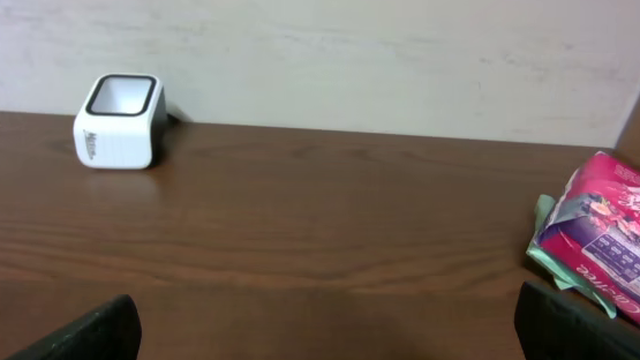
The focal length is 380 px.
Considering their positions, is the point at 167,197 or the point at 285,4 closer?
the point at 167,197

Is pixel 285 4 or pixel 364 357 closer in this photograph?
pixel 364 357

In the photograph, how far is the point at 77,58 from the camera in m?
0.526

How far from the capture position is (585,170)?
351mm

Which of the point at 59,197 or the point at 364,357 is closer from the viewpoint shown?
the point at 364,357

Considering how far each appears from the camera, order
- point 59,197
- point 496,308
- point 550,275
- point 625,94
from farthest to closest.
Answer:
point 625,94
point 59,197
point 550,275
point 496,308

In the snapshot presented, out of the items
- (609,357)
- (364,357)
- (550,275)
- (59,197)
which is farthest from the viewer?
(59,197)

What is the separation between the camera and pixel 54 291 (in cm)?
29.5

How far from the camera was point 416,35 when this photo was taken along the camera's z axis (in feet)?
1.748

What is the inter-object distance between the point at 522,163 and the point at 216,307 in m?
0.497

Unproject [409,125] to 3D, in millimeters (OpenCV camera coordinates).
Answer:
(145, -88, 605)

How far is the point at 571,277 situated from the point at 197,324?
31.6cm

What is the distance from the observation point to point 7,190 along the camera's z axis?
404 millimetres

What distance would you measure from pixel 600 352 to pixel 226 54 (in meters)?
0.541

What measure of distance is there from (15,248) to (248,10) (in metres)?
0.380

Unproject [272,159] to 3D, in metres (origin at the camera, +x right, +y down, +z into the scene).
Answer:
(-0.065, -0.028, 0.513)

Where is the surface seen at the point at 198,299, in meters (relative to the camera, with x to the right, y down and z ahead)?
(-0.098, 0.097, 0.301)

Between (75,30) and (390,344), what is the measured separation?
0.556m

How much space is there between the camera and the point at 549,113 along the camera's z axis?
609 mm

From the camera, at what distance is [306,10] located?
1.667ft

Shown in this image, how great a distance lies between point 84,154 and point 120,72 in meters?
0.164

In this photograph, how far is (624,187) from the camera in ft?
1.066

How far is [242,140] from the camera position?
0.557 metres
